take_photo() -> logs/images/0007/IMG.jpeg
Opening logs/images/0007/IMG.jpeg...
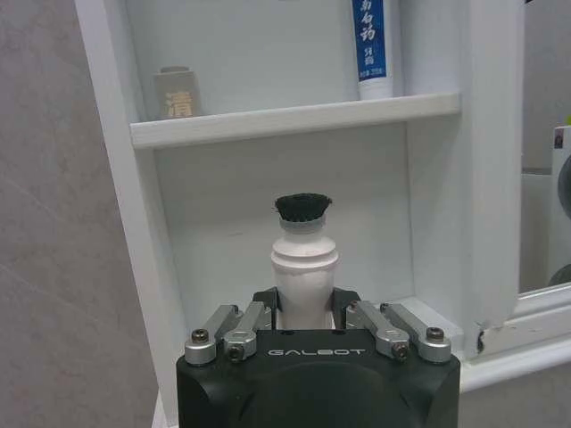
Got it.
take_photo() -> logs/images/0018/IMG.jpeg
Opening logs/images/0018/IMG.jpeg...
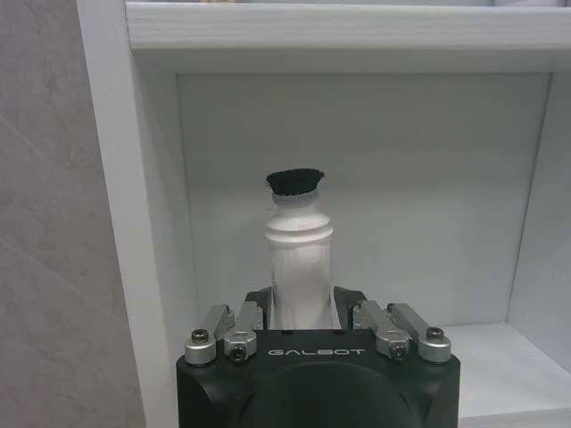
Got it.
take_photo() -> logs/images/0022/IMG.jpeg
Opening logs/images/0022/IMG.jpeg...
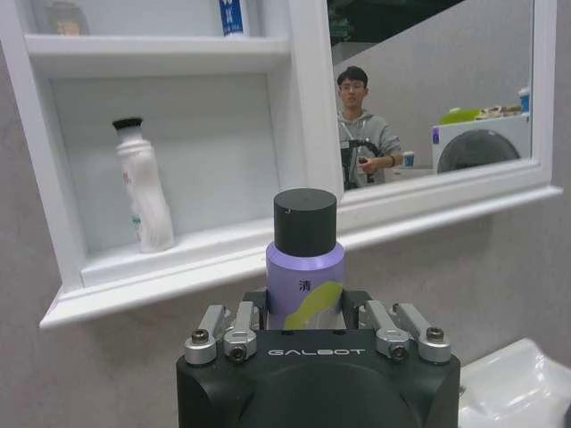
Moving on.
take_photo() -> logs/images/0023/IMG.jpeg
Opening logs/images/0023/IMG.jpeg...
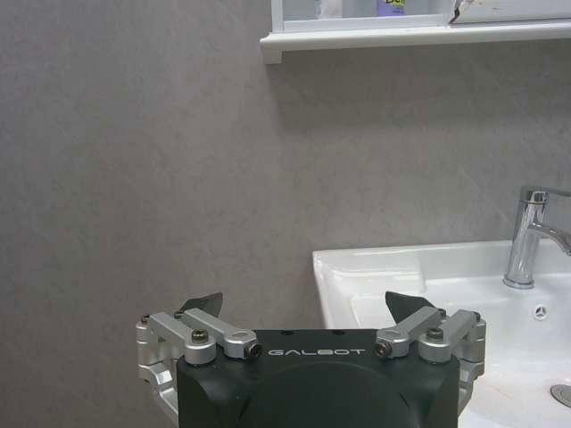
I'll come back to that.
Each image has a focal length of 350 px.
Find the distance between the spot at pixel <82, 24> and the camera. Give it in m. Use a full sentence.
From the look of it, the spot at pixel <82, 24> is 0.630 meters from the camera.
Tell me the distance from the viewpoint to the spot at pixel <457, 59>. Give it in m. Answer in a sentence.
The distance from the camera to the spot at pixel <457, 59> comes out to 0.647 meters.
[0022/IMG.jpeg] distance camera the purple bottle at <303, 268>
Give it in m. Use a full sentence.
The camera is separated from the purple bottle at <303, 268> by 0.175 meters.
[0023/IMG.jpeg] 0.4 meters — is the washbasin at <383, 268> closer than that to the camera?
No.
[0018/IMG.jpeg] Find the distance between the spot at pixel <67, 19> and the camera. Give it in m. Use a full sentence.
The estimated depth of the spot at pixel <67, 19> from the camera is 0.218 meters.
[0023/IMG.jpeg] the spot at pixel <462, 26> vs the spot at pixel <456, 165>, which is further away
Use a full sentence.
Of the spot at pixel <462, 26> and the spot at pixel <456, 165>, the one sitting further away is the spot at pixel <456, 165>.
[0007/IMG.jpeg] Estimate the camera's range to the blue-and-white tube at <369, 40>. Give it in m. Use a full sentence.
The distance between the lens and the blue-and-white tube at <369, 40> is 0.326 meters.
